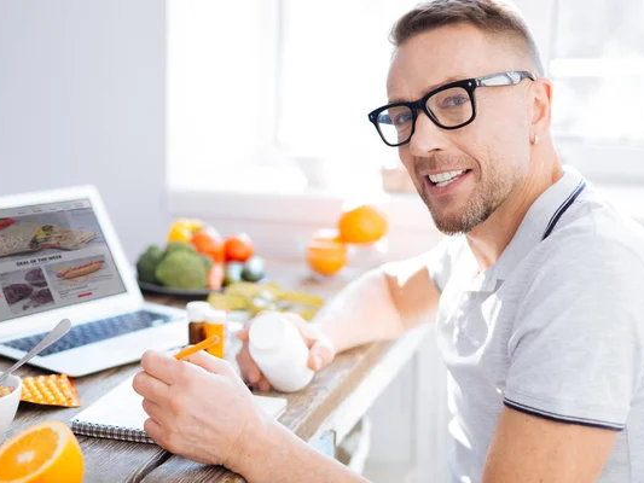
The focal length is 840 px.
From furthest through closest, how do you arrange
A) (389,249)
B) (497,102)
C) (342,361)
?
(389,249)
(342,361)
(497,102)

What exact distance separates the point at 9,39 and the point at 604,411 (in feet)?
6.93

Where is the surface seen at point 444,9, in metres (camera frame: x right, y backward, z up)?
(0.17, -1.19, 0.33)

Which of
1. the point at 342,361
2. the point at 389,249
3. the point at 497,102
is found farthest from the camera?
the point at 389,249

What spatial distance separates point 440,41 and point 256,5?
164 cm

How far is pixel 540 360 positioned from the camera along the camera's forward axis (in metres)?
0.93

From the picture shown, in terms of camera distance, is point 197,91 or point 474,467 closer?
point 474,467

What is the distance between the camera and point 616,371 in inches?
35.8

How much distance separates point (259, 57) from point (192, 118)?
16.0 inches

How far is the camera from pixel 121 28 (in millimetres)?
2328

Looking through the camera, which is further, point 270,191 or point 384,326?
point 270,191

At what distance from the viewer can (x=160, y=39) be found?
230 centimetres

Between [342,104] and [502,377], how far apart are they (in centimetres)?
166

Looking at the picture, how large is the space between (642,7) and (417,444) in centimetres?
134

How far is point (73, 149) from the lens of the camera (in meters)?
2.44

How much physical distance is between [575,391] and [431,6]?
0.60 metres

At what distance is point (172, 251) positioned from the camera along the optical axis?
1815 mm

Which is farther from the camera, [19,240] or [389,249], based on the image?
[389,249]

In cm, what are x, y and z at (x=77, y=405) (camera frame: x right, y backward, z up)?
(-34, -115, -23)

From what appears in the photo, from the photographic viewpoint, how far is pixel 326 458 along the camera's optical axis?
101cm

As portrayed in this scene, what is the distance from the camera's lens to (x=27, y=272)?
4.69 ft

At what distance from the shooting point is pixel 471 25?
1.17 m

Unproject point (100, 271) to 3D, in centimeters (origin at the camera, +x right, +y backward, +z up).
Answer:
(-41, -155, -6)
